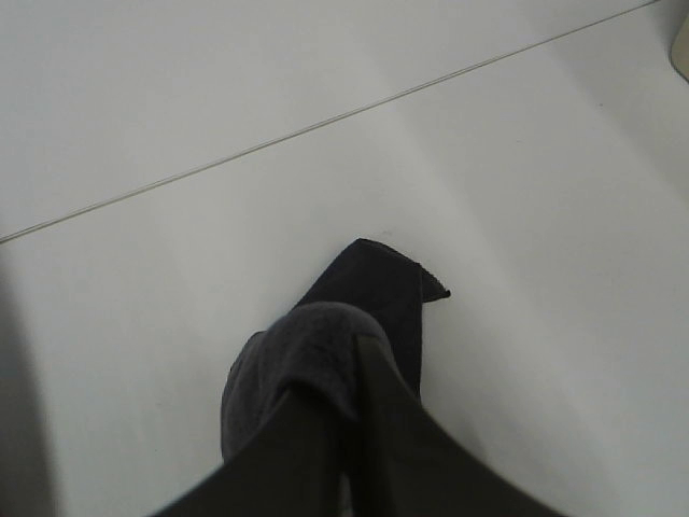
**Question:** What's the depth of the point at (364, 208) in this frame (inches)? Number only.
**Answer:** 17.8

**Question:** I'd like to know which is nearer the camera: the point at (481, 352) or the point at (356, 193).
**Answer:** point at (481, 352)

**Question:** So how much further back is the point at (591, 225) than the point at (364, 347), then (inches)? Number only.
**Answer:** 12.6

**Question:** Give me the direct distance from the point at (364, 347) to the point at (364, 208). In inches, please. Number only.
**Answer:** 13.6

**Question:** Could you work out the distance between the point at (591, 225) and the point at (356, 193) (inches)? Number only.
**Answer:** 7.6

